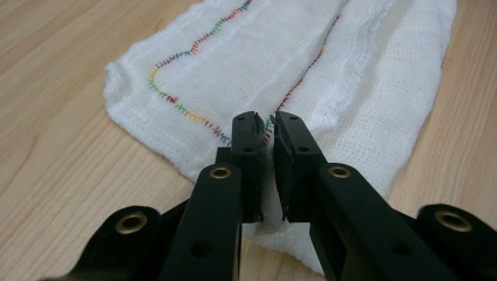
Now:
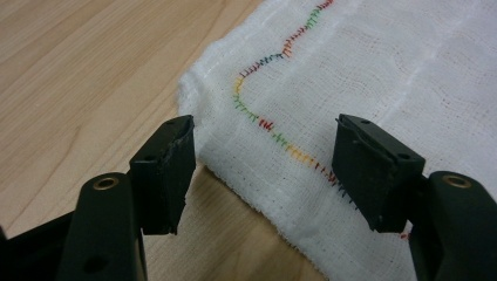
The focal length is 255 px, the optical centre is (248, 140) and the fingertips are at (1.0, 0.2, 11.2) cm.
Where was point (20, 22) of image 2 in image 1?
out of view
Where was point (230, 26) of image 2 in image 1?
[154, 32]
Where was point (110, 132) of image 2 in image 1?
[66, 137]
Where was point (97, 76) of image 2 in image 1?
[50, 93]
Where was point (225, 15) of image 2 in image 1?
[157, 29]
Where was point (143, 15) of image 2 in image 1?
[86, 40]
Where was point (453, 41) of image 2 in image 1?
[316, 42]
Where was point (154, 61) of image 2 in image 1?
[99, 76]
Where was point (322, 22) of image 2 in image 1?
[224, 30]
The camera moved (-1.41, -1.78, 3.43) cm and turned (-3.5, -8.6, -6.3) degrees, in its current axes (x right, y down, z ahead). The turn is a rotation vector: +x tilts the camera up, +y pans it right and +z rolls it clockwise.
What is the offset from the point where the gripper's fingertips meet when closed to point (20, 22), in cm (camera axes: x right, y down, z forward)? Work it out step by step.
In image 1: out of view, so can't triangulate
Depth by eye: about 15.6 cm
Right of the camera: about -14.1 cm
Down from the camera: about -7.3 cm
Offset = (right, down, depth) - fingertips = (-14.1, -7.3, 15.6) - (1.0, 0.2, 11.2) = (-15.1, -7.5, 4.4) cm
Between the fingers? no
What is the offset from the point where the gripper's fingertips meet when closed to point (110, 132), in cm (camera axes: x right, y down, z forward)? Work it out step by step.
In image 1: (66, 137)
Lens distortion: small
Without the rotation = (66, 137) rotated by (3.5, 8.6, 6.3) degrees = (120, 106)
Parallax in y = 106 - 132 = -26 px
Pixels from centre = 106 - 140 = -34 px
Depth = (focal length * move down - pixels from centre * move ahead) / parallax = (255 * (-1.78) - (-34) * 3.43) / (-26) = (-453.9 - (-116.62)) / (-26) = -337.28 / (-26) = 13.0 cm
Right of the camera = (x - centre x) * depth / focal length = (110 - 248) * 13.0 / 255 = -7.0 cm
Down from the camera = (y - centre y) * depth / focal length = (132 - 140) * 13.0 / 255 = -0.4 cm
Offset = (right, down, depth) - fingertips = (-7.0, -0.4, 13.0) - (1.0, 0.2, 11.2) = (-8.0, -0.6, 1.8) cm
Between the fingers? no
